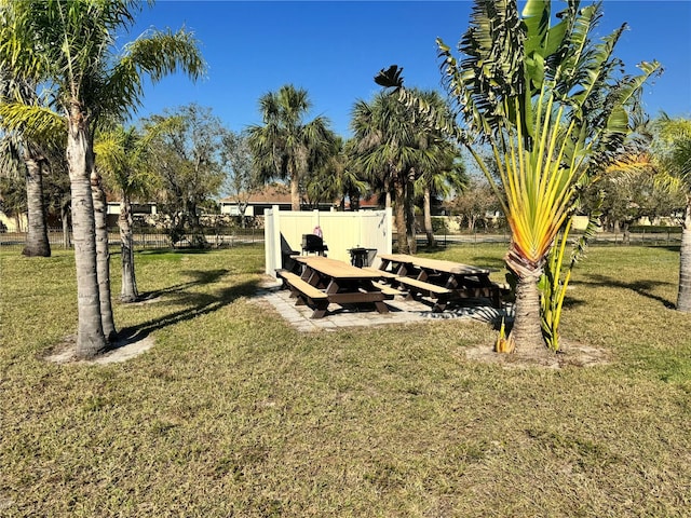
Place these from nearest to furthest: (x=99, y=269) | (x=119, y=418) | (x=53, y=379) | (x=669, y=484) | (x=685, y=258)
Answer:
(x=669, y=484) → (x=119, y=418) → (x=53, y=379) → (x=99, y=269) → (x=685, y=258)

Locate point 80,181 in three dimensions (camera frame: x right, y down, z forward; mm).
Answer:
(-3053, -889, 5070)

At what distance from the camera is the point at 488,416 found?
377 centimetres

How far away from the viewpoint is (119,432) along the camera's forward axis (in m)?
3.48

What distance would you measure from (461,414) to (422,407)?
0.34 meters

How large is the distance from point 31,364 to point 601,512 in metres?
5.77

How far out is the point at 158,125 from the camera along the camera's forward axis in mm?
8992

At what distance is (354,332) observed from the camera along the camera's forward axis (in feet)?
21.5

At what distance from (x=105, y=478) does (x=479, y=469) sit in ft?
8.11

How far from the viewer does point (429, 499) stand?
2666 mm

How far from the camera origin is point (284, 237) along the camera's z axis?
1275 cm

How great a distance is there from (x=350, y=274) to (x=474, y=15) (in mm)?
4137

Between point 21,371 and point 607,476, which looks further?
point 21,371

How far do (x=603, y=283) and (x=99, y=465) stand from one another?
12.4 m

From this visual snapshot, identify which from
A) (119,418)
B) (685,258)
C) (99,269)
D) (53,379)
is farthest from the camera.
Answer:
(685,258)

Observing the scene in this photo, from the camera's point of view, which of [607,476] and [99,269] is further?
[99,269]

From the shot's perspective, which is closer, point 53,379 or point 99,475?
point 99,475

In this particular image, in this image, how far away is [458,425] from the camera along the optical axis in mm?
3596

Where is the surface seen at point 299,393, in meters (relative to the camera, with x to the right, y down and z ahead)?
(-0.44, 1.30, 4.26)

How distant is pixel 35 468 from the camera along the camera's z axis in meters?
2.98

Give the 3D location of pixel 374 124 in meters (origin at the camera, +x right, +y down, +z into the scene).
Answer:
(1.14, -5.36, 17.56)

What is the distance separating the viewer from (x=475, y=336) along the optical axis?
252 inches

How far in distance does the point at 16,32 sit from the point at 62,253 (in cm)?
1677
